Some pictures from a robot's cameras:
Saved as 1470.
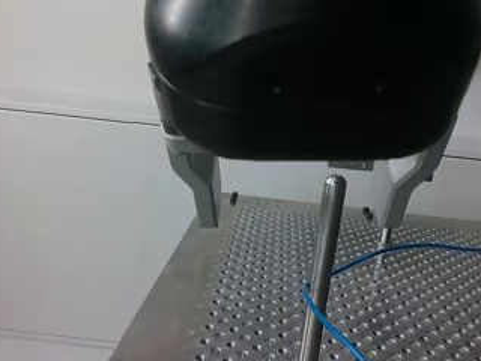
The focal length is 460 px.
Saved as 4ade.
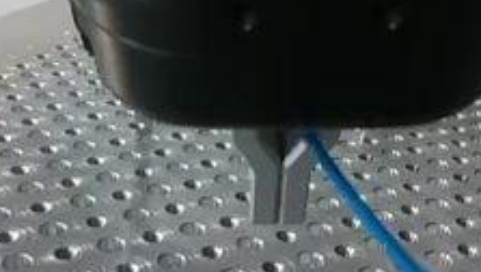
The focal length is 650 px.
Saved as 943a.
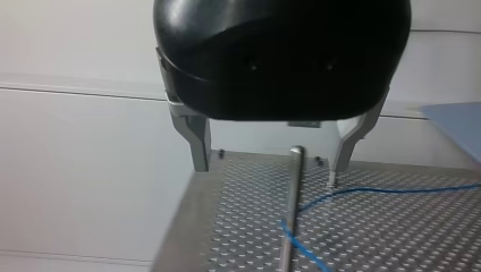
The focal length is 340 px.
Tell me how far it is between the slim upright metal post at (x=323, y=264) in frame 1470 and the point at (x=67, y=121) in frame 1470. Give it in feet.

About 4 feet, straight-line.

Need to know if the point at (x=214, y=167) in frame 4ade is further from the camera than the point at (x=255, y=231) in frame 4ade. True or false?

true

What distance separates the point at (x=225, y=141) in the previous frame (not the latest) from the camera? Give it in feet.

The camera is 1 foot from the point at (x=225, y=141) in the previous frame (not the latest).

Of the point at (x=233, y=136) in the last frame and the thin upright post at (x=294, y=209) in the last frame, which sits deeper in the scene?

The more distant is the point at (x=233, y=136) in the last frame.

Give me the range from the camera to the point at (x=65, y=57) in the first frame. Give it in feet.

The depth is 5 feet.

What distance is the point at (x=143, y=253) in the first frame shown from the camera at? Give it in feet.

4 feet or so.

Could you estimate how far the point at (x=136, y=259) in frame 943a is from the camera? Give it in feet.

The camera is 5 feet from the point at (x=136, y=259) in frame 943a.

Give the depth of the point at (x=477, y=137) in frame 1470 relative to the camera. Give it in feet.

Maybe 4 feet.

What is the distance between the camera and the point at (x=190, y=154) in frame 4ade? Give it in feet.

Roughly 1 foot from the viewpoint.

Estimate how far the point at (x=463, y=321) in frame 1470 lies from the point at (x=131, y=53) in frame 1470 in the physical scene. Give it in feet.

Close to 4 feet.

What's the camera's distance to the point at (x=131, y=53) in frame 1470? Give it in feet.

Depth: 5 feet.

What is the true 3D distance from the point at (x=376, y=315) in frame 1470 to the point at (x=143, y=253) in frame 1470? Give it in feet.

Around 3 feet, point to point.

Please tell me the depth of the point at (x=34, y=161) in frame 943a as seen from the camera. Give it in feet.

4 feet or so.

